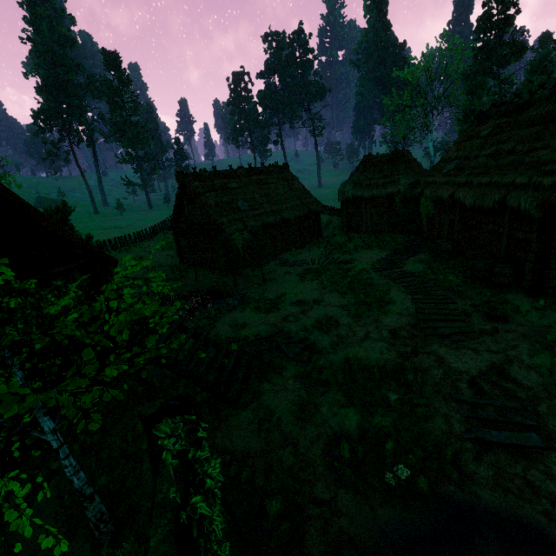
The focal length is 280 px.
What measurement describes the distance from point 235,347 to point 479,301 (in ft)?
35.0

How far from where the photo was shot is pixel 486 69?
4128 centimetres

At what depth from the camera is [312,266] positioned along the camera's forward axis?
19.7 meters

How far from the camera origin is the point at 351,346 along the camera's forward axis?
9.05 metres

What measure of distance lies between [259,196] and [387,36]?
75.7 meters

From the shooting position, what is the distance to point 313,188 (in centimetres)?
7950

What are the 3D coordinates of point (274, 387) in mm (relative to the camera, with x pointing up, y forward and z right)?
(-2928, 7406, -104)

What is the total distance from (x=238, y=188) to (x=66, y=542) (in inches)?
939

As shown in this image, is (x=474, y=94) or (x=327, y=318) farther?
(x=474, y=94)

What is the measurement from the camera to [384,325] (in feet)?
32.7

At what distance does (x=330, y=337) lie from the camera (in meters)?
9.70

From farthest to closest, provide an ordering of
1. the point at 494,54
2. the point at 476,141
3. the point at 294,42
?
the point at 294,42 > the point at 494,54 > the point at 476,141

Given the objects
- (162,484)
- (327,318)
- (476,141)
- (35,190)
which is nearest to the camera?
(162,484)

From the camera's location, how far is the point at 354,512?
4.58 m

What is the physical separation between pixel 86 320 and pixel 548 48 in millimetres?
73431

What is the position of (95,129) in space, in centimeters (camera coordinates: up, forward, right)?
(3115, 5812, -3805)

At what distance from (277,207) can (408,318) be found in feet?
56.4

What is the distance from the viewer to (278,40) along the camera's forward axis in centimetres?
6384

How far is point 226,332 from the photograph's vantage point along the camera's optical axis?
11.4m

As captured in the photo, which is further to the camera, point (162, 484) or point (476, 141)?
point (476, 141)

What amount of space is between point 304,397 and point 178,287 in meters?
15.8

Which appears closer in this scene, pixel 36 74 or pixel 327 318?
pixel 327 318

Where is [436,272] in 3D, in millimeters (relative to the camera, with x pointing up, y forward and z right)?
(279, 13750, 7842)
